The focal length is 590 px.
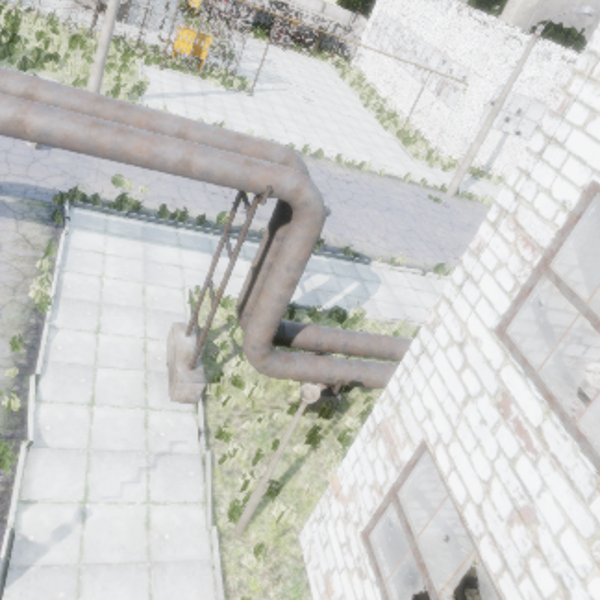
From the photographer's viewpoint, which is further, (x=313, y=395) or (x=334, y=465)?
(x=334, y=465)

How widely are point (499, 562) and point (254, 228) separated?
46.0 ft

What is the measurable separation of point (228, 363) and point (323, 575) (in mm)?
5116

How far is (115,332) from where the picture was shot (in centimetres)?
1329

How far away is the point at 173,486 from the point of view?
10.9 m

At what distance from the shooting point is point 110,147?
870cm

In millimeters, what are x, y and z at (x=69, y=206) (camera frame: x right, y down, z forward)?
(-6370, -2679, 16377)

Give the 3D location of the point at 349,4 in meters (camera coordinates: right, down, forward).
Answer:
(4.56, -27.37, 51.25)

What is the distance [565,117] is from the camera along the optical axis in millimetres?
6427

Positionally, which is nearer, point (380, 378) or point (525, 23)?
point (380, 378)

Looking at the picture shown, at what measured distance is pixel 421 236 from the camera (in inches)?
943

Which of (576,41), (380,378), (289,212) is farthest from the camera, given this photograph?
(576,41)

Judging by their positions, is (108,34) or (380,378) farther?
(108,34)

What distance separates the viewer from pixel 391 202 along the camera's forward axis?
25.7m

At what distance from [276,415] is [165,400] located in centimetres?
233

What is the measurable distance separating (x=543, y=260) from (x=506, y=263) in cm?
54

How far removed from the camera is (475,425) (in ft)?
23.9

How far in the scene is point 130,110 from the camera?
9.54m

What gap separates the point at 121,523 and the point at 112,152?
5.84 m

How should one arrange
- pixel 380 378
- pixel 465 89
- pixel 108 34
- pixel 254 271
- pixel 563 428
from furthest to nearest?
1. pixel 465 89
2. pixel 108 34
3. pixel 380 378
4. pixel 254 271
5. pixel 563 428

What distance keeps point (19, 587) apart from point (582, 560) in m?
7.27

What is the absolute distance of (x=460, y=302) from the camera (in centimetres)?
778

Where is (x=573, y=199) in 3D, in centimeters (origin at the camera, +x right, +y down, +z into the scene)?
(296, -111, 624)
